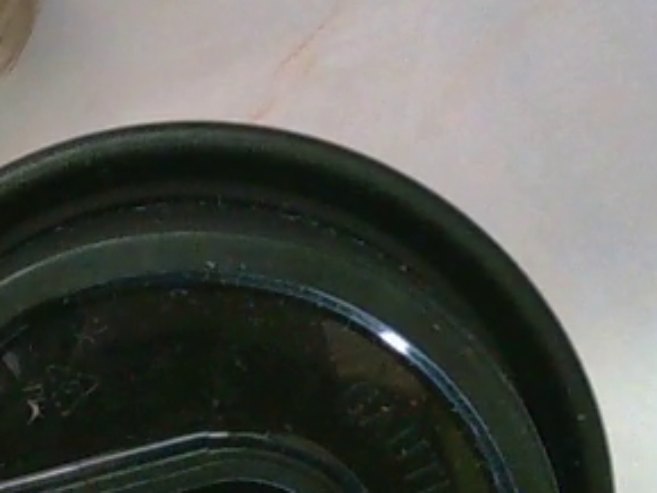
1. How far is the black lid seen at column 192, row 457 from pixel column 180, row 373? Tell me briefly.
Approximately 0.8 cm.
2. How far is pixel column 273, row 60 from pixel column 460, row 12? Tell me briefly.
Approximately 5.6 cm.
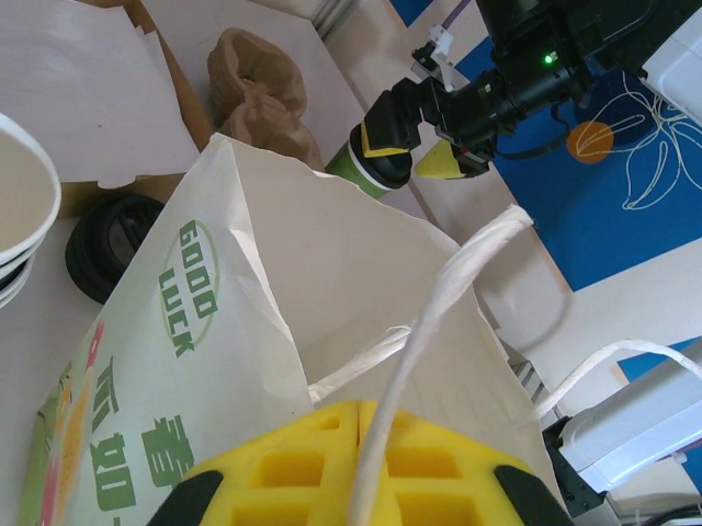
3. How far is pixel column 524, row 45 from pixel column 471, row 219? Tell me briefly.
Approximately 41.0 cm.
4. How far is pixel column 320, row 438 from the coffee seen at column 378, row 164? Tell me briefly.
Approximately 44.1 cm.
